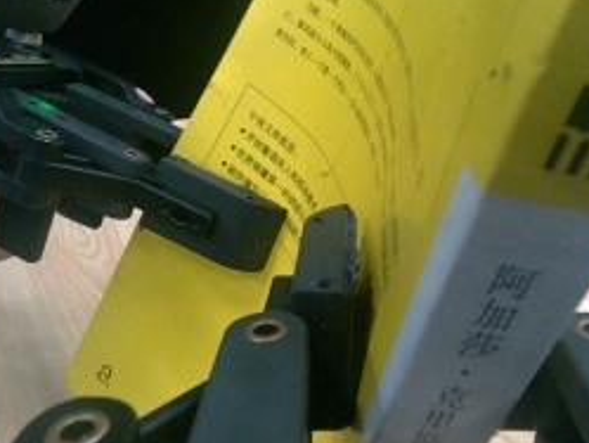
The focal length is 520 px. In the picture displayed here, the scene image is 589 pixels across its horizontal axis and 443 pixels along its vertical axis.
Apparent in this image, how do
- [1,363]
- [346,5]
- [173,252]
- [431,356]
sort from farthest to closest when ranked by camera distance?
1. [1,363]
2. [173,252]
3. [346,5]
4. [431,356]

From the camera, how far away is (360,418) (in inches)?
2.91

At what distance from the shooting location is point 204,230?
0.508 feet

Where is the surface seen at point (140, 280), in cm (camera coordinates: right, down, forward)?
(-4.9, 1.9, 17.5)

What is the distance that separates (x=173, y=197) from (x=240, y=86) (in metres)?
0.039

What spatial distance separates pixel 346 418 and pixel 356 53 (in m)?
0.092

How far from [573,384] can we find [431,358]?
0.020m

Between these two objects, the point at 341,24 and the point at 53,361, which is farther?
the point at 53,361

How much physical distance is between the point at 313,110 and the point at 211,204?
0.133 feet

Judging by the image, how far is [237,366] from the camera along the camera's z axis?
6.4cm

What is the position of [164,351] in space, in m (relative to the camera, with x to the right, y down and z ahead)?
(-0.042, 0.043, 0.175)

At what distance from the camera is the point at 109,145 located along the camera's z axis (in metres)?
0.153

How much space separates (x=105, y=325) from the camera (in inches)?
7.16

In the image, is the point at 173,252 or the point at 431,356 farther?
the point at 173,252

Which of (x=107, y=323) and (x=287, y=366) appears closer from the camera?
(x=287, y=366)

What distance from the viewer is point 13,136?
14.1cm

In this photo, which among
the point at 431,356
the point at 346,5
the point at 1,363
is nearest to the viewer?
the point at 431,356

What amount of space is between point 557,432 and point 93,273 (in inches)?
11.70

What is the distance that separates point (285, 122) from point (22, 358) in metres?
0.195

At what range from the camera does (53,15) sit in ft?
0.621

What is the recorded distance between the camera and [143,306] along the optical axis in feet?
0.579

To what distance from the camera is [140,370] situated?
179 mm

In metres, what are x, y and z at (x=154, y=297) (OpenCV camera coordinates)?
(-0.045, 0.025, 0.175)
